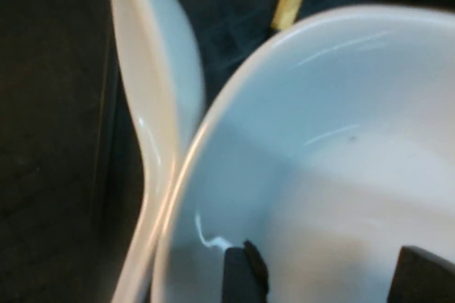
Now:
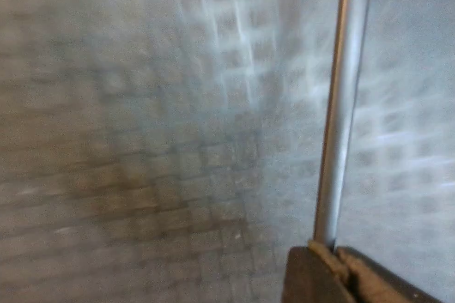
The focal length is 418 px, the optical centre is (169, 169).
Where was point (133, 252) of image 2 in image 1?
out of view
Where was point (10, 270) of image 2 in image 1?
out of view
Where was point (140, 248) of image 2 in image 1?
out of view
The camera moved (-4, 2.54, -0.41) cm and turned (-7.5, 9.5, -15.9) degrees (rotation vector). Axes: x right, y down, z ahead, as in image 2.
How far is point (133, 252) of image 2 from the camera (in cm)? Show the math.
Match in image 1: out of view, so can't triangulate
Depth by eye ≈ 18.3 cm
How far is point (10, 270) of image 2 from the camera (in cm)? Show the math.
Match in image 1: out of view, so can't triangulate
Depth by eye ≈ 18.5 cm
